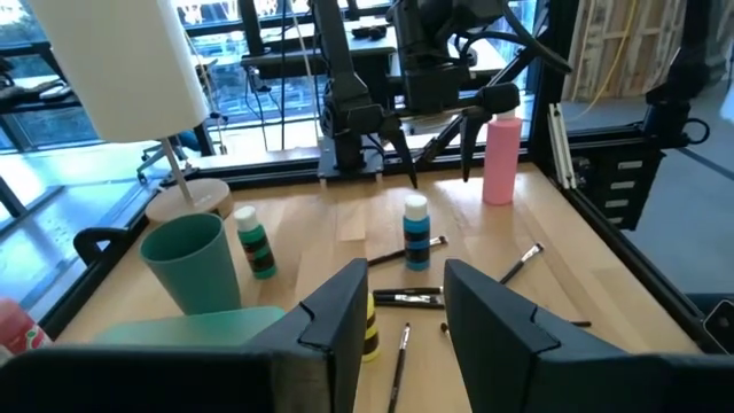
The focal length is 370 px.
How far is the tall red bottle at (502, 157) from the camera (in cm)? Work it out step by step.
Actual size ≈ 4.8 cm
Edges: (485, 156), (517, 159)
Apparent size = sqrt((517 - 485)^2 + (159 - 156)^2) = 32 px
Distance = focal length * actual size / apparent size = 370 * 4.8 / 32 = 55.5 cm
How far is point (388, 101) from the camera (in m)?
1.109
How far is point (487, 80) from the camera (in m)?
1.044
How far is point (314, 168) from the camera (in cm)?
75.4
